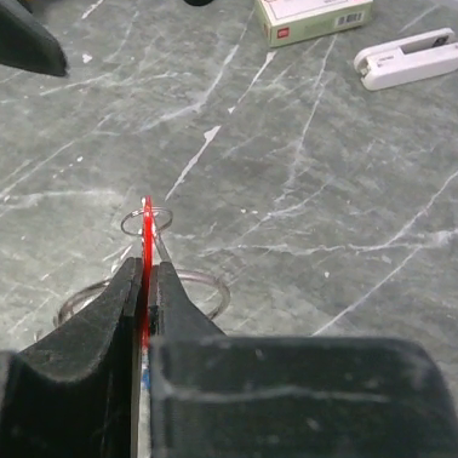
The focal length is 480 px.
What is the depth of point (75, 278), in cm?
43.2
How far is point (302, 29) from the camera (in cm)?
50.9
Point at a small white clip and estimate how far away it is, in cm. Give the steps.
Location: (433, 53)
Endpoints: (405, 39), (415, 80)
Apparent size = √((415 - 405)² + (80 - 39)²) = 42 px
Actual size ≈ 4.3 cm
Depth = focal length · actual size / apparent size = 480 · 4.3 / 42 = 49.1 cm
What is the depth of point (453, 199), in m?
0.433
